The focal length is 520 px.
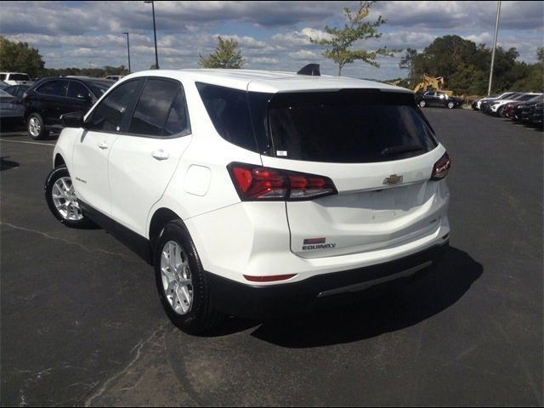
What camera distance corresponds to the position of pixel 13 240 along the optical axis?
557 centimetres

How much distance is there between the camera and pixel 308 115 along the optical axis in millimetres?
3166

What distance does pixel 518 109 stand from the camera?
80.3ft

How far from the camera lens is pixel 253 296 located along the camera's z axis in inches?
119

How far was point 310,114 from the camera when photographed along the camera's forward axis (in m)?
3.18

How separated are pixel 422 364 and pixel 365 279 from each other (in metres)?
0.66

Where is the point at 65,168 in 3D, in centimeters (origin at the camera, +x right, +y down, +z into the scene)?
(-230, -39, 575)

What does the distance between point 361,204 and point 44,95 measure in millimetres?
12802

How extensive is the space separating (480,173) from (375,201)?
7803 mm

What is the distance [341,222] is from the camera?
123 inches

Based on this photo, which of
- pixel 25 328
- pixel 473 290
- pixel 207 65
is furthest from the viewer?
pixel 207 65

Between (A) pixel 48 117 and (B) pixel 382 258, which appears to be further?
(A) pixel 48 117

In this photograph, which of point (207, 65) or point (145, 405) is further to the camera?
point (207, 65)

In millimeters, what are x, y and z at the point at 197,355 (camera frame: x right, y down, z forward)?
(-480, 979, 3330)

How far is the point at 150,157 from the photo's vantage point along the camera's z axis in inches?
151

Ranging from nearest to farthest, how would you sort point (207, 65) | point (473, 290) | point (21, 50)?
point (473, 290), point (207, 65), point (21, 50)

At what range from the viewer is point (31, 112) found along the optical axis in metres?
14.2

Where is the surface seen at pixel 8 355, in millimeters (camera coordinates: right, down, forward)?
(-1683, 967, 3289)

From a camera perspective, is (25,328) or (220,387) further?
(25,328)

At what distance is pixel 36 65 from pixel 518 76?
61.2 m

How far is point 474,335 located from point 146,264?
2917 millimetres

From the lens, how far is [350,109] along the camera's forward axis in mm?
3344

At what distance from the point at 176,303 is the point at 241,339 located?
0.53m
